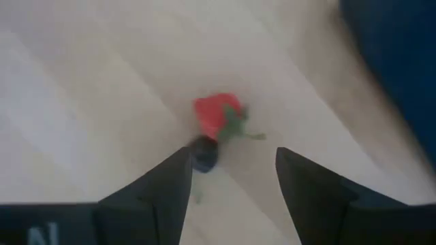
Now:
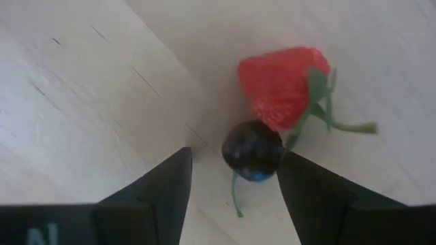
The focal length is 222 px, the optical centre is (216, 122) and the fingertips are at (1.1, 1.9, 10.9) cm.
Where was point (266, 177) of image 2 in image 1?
[210, 169]
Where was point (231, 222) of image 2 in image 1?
[193, 207]
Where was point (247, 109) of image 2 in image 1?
[201, 129]
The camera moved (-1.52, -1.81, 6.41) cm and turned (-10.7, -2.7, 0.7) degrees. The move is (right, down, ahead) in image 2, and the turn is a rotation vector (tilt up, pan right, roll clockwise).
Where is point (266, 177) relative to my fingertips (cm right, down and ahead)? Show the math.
In image 1: (210, 169)
Lens distortion: small
Without the rotation = (210, 169) rotated by (10.7, 2.7, -0.7) degrees = (221, 127)
Parallax in y = 127 - 177 = -50 px
Pixels from centre = 127 - 122 = 5 px
Depth = (focal length · move down - pixels from centre · move ahead) / parallax = (222 · (-1.81) - 5 · 6.41) / (-50) = (-401.82 - 32.05) / (-50) = -433.87 / (-50) = 8.7 cm
Right of the camera = (x - centre x) · depth / focal length = (266 - 216) · 8.7 / 222 = 2.0 cm
Down from the camera = (y - centre y) · depth / focal length = (177 - 122) · 8.7 / 222 = 2.2 cm
From the fingertips = (right, down, depth) - fingertips = (2.0, 2.2, 8.7) - (1.1, 1.9, 10.9) = (0.9, 0.3, -2.2) cm
Is that point where the fingertips would close? yes
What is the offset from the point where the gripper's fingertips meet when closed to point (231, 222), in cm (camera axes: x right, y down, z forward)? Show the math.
In image 1: (193, 207)
Lens distortion: small
Without the rotation = (193, 207) rotated by (10.7, 2.7, -0.7) degrees = (205, 162)
Parallax in y = 162 - 222 = -60 px
Pixels from centre = 162 - 122 = 40 px
Depth = (focal length · move down - pixels from centre · move ahead) / parallax = (222 · (-1.81) - 40 · 6.41) / (-60) = (-401.82 - 256.4) / (-60) = -658.22 / (-60) = 11.0 cm
Right of the camera = (x - centre x) · depth / focal length = (231 - 216) · 11.0 / 222 = 0.7 cm
Down from the camera = (y - centre y) · depth / focal length = (222 - 122) · 11.0 / 222 = 5.0 cm
From the fingertips = (right, down, depth) - fingertips = (0.7, 5.0, 11.0) - (1.1, 1.9, 10.9) = (-0.4, 3.1, 0.1) cm
Is that point where the fingertips would close? no
